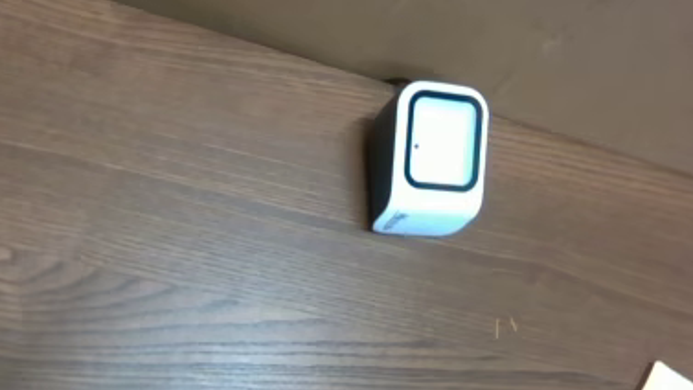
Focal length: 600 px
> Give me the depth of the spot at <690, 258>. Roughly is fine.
around 72 cm
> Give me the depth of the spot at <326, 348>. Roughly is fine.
around 52 cm
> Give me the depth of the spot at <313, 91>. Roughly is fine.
around 60 cm
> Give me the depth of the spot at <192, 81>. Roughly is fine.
around 55 cm
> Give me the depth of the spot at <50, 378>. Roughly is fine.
around 42 cm
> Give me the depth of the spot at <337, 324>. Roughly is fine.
around 53 cm
